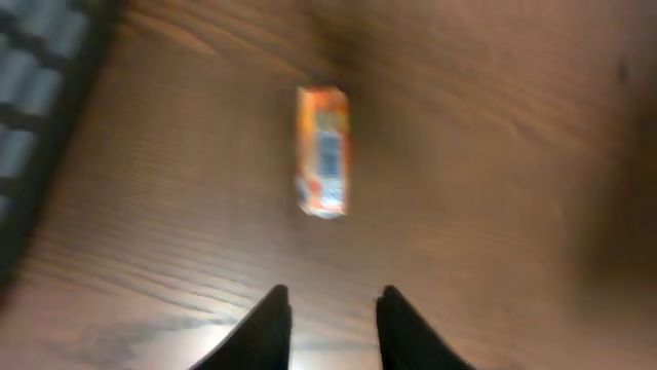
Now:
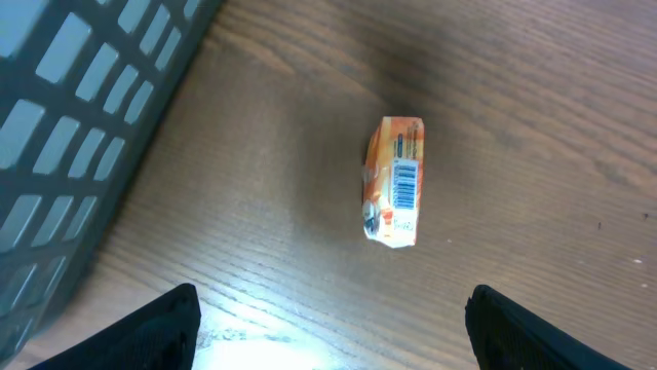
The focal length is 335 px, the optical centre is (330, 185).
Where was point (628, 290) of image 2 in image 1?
[548, 238]
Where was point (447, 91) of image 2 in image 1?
[372, 65]
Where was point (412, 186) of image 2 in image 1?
[338, 157]
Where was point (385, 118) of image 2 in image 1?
[306, 93]
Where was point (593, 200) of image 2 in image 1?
[514, 159]
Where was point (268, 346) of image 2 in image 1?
[214, 331]
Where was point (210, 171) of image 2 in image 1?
[137, 160]
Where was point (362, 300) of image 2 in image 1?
[305, 275]
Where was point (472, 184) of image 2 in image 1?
[402, 153]
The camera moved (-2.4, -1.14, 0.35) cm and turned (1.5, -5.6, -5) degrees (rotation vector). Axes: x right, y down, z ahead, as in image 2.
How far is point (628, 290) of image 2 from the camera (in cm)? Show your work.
Match in image 1: (548, 238)
Lens distortion: small
Corrected for the turn = (548, 238) rotated by (-1.5, 5.6, 5) degrees = (593, 273)
Disparity in x = 593 - 628 = -35 px
Pixels from centre = 593 - 330 = 263 px
Depth = (focal length · move right - pixels from centre · move ahead) / disparity = (335 · (-2.4) - 263 · 0.35) / (-35) = (-804 - 92.05) / (-35) = -896.05 / (-35) = 25.6 cm
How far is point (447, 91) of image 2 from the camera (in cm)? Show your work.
Match in image 1: (372, 65)
Lens distortion: small
Corrected for the turn = (372, 65) rotated by (-1.5, 5.6, 5) degrees = (415, 78)
Disparity in x = 415 - 447 = -32 px
Pixels from centre = 415 - 330 = 85 px
Depth = (focal length · move right - pixels from centre · move ahead) / disparity = (335 · (-2.4) - 85 · 0.35) / (-32) = (-804 - 29.75) / (-32) = -833.75 / (-32) = 26.1 cm
